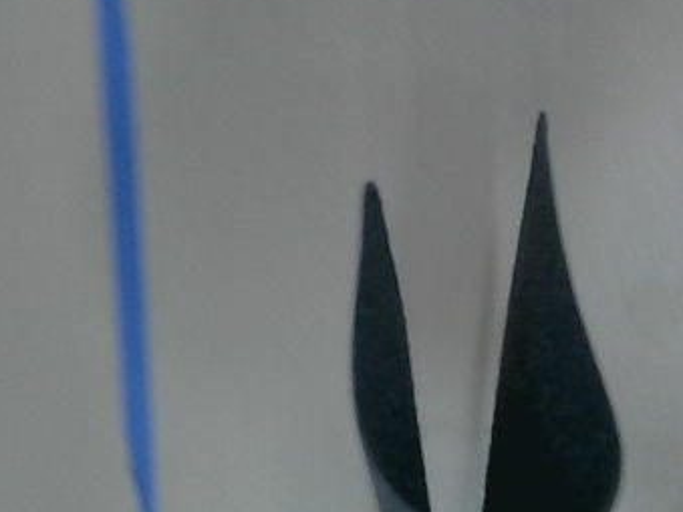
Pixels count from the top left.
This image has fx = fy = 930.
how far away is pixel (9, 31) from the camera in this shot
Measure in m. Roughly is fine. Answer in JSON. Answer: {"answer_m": 0.29}
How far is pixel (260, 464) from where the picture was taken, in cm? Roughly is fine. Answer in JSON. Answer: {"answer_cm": 31}
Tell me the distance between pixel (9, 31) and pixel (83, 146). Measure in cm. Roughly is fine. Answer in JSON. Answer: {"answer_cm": 4}
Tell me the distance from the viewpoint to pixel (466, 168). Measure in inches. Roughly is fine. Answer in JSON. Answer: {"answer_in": 11}
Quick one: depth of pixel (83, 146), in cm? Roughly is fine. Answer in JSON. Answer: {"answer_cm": 30}
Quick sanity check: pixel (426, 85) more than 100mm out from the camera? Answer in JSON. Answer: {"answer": true}
